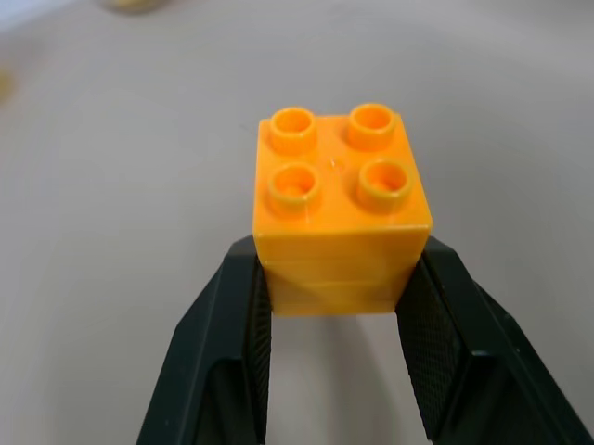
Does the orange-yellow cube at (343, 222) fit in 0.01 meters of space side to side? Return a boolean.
False
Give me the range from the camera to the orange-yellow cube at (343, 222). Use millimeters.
About 66 millimeters.
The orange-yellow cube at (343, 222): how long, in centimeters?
About 4.6 centimeters.
